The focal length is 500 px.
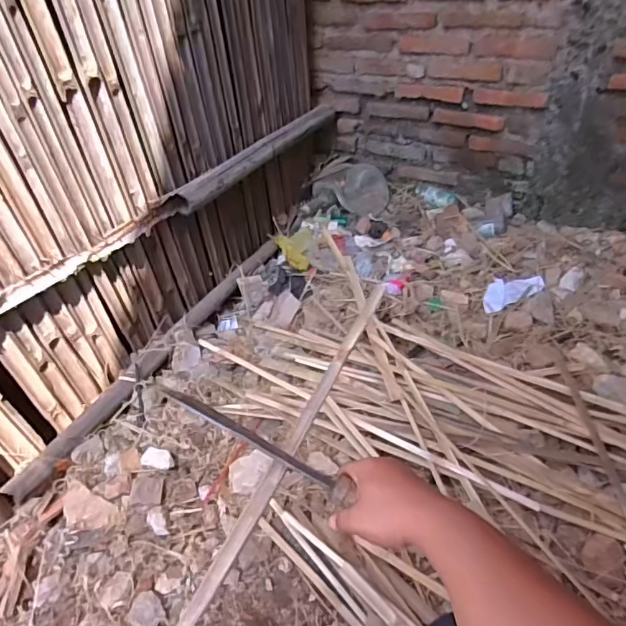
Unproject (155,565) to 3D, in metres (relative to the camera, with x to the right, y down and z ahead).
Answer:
(-0.272, 0.437, 0.865)

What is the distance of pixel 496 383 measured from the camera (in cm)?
104.8

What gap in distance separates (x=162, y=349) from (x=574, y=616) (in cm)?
97.5

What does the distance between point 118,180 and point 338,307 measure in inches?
24.00

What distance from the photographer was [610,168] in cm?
140.4

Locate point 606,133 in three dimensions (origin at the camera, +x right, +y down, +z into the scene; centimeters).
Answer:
(79.9, -48.9, 136.3)

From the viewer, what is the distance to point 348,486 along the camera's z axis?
50.4 cm

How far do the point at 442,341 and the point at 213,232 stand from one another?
659 mm

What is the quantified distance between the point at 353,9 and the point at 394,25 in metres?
0.14

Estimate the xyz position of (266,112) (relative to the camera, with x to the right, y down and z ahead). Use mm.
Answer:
(-133, -574, 1435)

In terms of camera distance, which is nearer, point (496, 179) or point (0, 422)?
point (0, 422)

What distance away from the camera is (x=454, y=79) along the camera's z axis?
147.4 centimetres

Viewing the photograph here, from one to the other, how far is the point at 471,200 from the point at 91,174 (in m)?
1.14

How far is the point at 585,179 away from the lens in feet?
4.70

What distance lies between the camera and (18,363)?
0.93 m

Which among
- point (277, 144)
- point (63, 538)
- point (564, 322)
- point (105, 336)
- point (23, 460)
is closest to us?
point (63, 538)

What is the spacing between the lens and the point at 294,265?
4.794ft

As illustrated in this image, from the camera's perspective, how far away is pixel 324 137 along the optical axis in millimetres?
1724

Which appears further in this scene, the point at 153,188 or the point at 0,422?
the point at 153,188

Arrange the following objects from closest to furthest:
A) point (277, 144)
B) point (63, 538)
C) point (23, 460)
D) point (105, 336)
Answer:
point (63, 538)
point (23, 460)
point (105, 336)
point (277, 144)

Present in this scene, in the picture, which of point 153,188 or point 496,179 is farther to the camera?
point 496,179

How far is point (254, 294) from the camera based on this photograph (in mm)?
1390

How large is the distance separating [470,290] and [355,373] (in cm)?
44.8
